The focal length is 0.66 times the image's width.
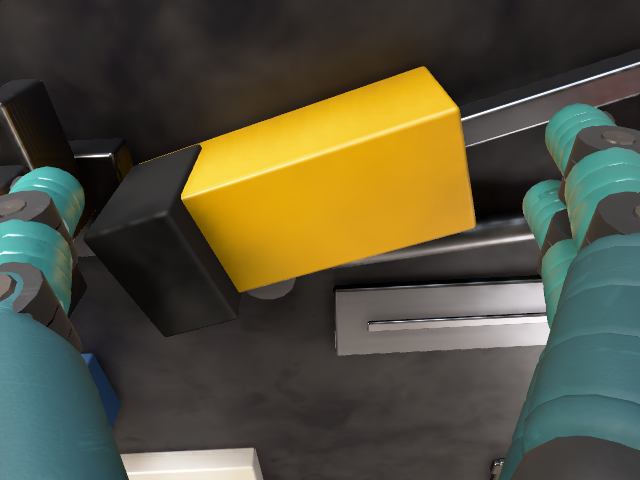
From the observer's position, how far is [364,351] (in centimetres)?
28.4

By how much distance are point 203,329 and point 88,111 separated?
0.145 m

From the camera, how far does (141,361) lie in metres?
0.293

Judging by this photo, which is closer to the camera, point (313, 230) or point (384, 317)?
point (313, 230)

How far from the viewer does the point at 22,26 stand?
6.67 inches

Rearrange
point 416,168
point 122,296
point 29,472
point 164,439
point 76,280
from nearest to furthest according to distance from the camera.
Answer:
1. point 29,472
2. point 416,168
3. point 76,280
4. point 122,296
5. point 164,439

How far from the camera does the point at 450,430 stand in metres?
0.356

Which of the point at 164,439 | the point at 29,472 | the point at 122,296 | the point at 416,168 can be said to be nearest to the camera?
the point at 29,472

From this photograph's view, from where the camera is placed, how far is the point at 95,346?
0.283 metres

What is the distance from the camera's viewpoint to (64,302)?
0.091m

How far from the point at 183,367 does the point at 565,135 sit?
271 millimetres

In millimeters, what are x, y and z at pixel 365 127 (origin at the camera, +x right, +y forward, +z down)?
(16, 152, -40)

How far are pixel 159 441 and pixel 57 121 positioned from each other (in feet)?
0.926

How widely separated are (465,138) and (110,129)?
15.7 centimetres

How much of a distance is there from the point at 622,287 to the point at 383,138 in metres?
0.099

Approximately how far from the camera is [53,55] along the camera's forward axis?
176 mm

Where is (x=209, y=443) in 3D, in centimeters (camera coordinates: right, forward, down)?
(-9.2, 35.8, 16.9)

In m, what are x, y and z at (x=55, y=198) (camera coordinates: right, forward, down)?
(-0.069, 0.112, -0.011)

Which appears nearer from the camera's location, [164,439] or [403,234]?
[403,234]

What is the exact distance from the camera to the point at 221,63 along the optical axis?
0.590 ft

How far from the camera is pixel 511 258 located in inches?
9.74

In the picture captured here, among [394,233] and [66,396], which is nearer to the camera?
[66,396]

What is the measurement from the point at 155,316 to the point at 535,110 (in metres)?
0.174
